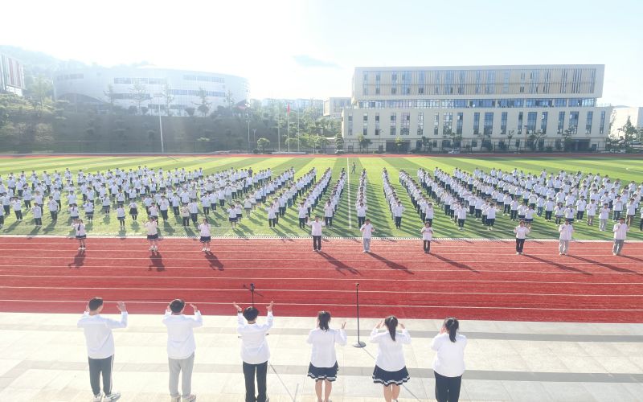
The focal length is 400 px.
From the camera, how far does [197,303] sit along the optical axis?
10578 millimetres

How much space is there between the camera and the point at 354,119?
76.1 meters

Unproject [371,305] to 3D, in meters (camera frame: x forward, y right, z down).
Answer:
(10.30, 1.28, 2.68)

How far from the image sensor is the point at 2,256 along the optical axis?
14.7 meters

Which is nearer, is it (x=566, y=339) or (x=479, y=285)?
(x=566, y=339)

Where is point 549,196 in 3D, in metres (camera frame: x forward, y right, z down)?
(21.00, 11.87, -0.23)

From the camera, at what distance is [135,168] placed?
43625 mm

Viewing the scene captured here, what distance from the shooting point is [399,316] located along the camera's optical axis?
9.66m

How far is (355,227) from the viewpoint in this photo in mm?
19000

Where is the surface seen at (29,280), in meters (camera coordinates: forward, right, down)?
(12.27, -8.90, 2.41)

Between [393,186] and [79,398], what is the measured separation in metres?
26.5

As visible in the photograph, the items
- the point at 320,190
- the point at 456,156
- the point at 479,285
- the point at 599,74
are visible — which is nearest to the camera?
the point at 479,285

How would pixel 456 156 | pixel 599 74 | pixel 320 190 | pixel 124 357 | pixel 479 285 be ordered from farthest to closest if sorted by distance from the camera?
pixel 599 74 → pixel 456 156 → pixel 320 190 → pixel 479 285 → pixel 124 357

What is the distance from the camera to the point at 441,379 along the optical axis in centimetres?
530

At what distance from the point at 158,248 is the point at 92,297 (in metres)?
4.80

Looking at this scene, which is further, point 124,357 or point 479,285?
point 479,285

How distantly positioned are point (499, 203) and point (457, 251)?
9.47m

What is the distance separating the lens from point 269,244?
52.8 feet

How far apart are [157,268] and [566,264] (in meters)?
13.6

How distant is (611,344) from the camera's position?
26.8 ft

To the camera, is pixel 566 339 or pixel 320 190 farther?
pixel 320 190

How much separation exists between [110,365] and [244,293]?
5313 millimetres

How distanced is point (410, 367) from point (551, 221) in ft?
53.9
